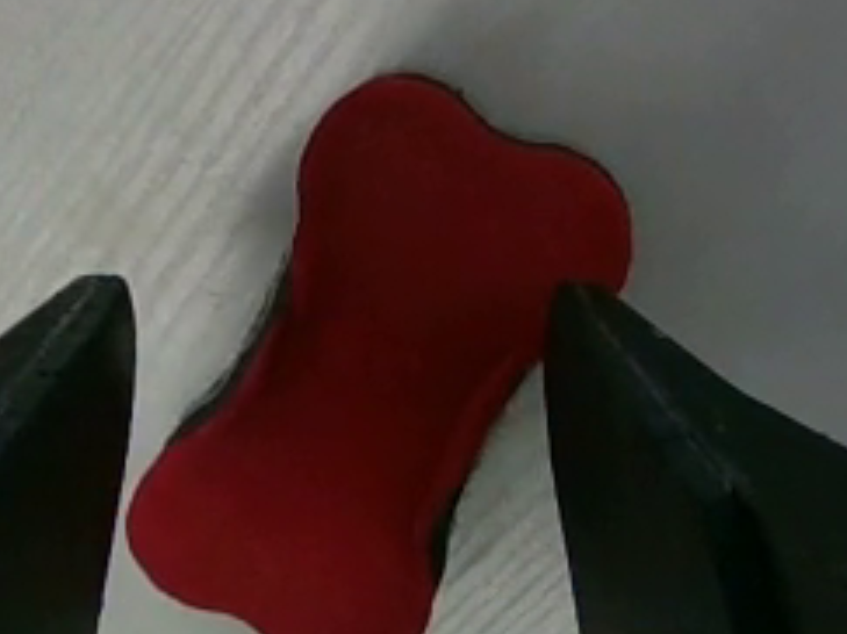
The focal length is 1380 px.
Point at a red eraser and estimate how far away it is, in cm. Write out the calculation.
Location: (298, 499)
Edge pixels: (235, 615), (507, 137)
Apparent span = sqrt((507 - 235)^2 + (615 - 137)^2) = 550 px
Actual span: about 6.5 cm
Depth = focal length * actual span / apparent span = 1380 * 6.5 / 550 = 16.3 cm
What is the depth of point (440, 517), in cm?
16.3
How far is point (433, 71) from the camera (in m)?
0.172
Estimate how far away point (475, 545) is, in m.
0.180
